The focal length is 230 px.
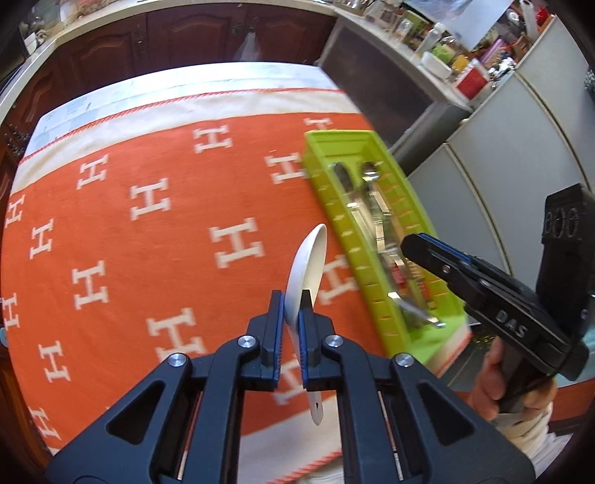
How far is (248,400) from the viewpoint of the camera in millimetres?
171

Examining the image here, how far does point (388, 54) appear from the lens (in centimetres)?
52.2

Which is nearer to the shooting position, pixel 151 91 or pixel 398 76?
pixel 151 91

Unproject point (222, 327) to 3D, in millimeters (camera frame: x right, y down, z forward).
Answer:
(-64, 87, 193)

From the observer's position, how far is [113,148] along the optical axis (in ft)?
0.734

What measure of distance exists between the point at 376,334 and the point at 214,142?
1.007 feet

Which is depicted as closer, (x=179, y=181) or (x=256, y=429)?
(x=256, y=429)

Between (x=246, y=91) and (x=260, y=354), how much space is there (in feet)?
1.265

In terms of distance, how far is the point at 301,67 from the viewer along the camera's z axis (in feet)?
1.388

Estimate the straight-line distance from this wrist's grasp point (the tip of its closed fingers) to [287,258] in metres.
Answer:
0.107

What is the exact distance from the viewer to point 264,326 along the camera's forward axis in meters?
0.088

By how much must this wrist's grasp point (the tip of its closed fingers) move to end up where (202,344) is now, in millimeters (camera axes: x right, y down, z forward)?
(-82, 66, 51)

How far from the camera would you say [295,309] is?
102mm

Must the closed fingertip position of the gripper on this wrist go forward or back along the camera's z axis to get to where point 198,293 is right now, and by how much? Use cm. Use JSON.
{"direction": "forward", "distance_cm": 6.8}

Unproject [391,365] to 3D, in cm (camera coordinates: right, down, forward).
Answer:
(3.4, 4.4, 6.3)

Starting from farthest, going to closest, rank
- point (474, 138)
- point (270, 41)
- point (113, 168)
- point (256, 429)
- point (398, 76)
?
point (270, 41) > point (398, 76) > point (474, 138) > point (113, 168) > point (256, 429)

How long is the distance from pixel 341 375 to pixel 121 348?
0.691ft

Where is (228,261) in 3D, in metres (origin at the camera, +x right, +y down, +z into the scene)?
(-0.062, 0.027, 0.219)

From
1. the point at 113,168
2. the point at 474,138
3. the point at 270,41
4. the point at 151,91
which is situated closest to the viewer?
the point at 113,168

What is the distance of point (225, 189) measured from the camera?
0.248 meters

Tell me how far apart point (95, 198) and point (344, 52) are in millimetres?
950

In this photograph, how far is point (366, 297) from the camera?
0.788 ft

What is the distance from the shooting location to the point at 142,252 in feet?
0.641

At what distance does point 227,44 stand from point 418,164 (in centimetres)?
85.0

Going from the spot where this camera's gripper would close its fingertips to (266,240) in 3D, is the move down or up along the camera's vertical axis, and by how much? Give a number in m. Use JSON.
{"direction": "up", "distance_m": 0.028}

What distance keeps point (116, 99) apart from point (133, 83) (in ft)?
0.174

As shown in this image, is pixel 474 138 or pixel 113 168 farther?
pixel 474 138
